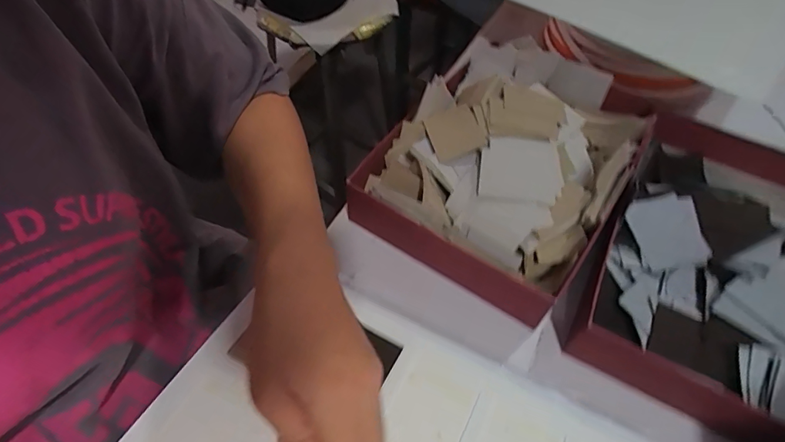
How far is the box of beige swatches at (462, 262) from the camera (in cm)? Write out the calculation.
Opposite edges: (362, 160), (549, 308)
Actual size ~ 24.5 cm
Size in the image = sqrt((549 - 362)**2 + (308 - 160)**2) = 238 px
Focal length ~ 440 px
Depth = focal length * actual size / size in the image = 440 * 24.5 / 238 = 45.3 cm
